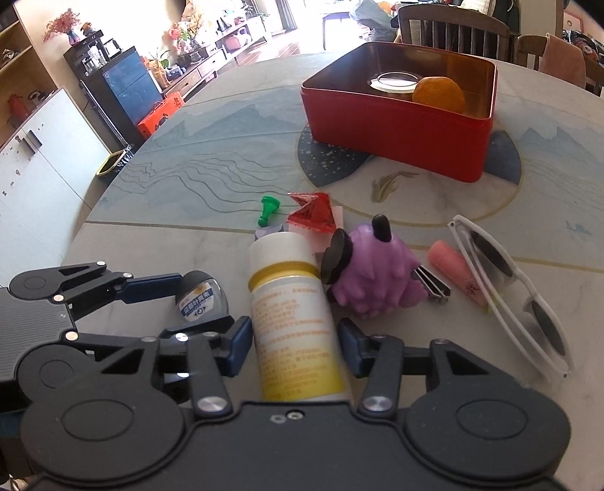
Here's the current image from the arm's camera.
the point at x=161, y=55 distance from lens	2029 millimetres.
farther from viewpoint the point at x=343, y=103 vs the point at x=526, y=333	The point at x=343, y=103.
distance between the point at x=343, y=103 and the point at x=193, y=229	177 millimetres.
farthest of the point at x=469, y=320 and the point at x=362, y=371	The point at x=469, y=320.
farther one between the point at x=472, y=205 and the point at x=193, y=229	The point at x=193, y=229.
